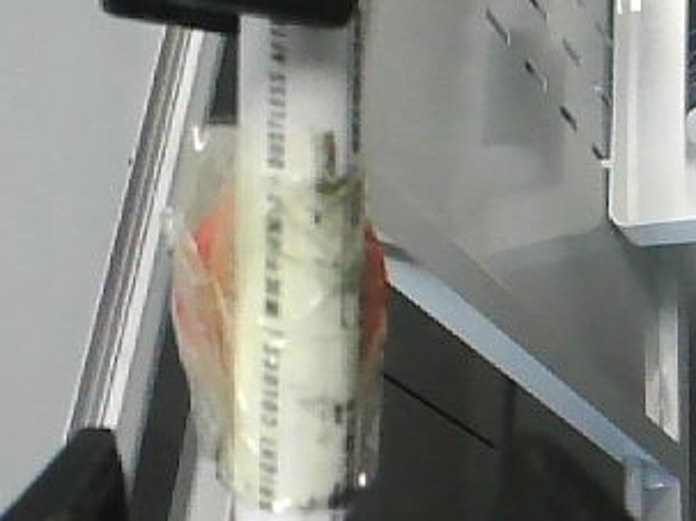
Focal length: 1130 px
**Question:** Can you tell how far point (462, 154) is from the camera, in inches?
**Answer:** Roughly 17.5 inches

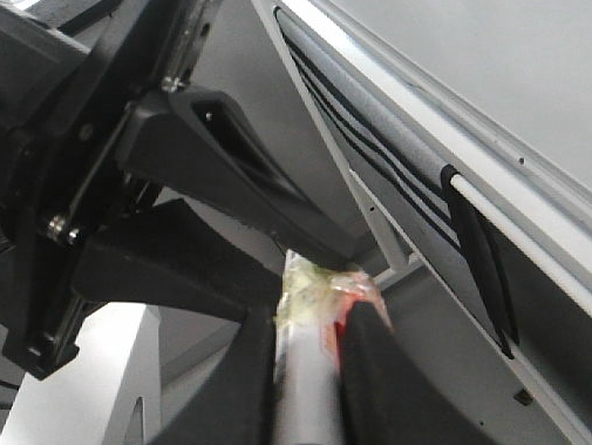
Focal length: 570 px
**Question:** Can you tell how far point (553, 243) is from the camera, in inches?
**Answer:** Roughly 11.7 inches

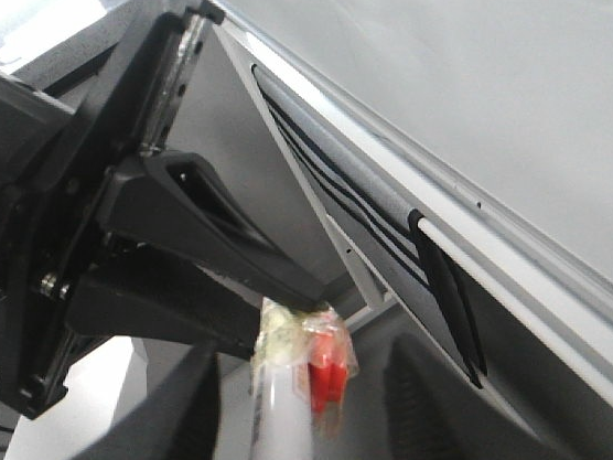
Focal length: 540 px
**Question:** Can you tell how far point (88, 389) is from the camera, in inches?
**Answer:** Roughly 17.1 inches

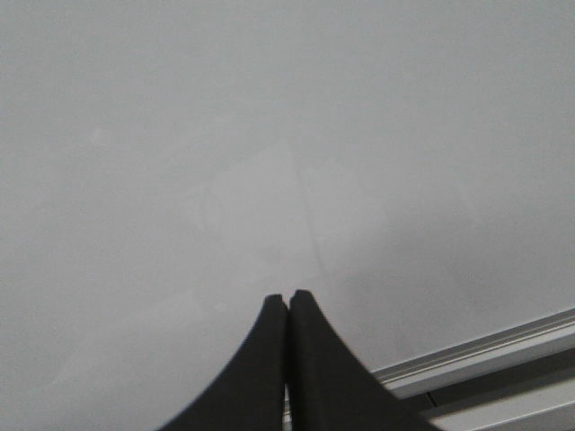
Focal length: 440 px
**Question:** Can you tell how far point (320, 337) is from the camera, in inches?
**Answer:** Roughly 3.5 inches

